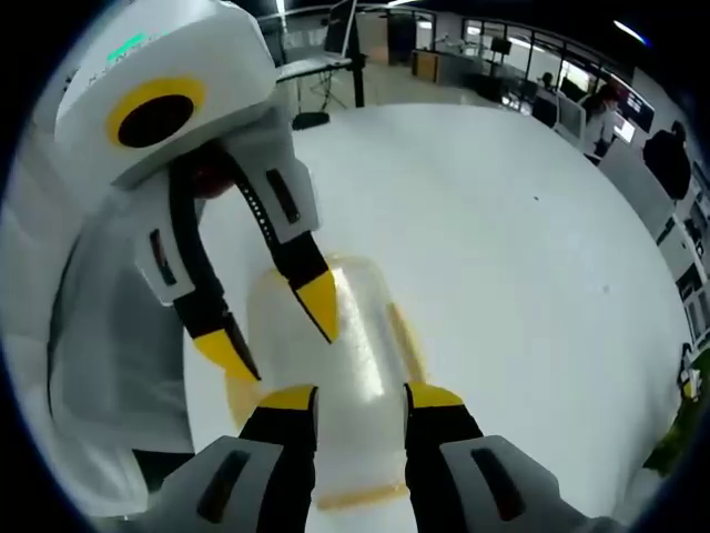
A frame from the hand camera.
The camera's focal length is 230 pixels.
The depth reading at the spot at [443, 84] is three hundred seven centimetres.
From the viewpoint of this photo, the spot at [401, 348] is twenty-one centimetres away.
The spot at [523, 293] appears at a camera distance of twenty-three centimetres.
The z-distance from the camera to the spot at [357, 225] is thirty centimetres.
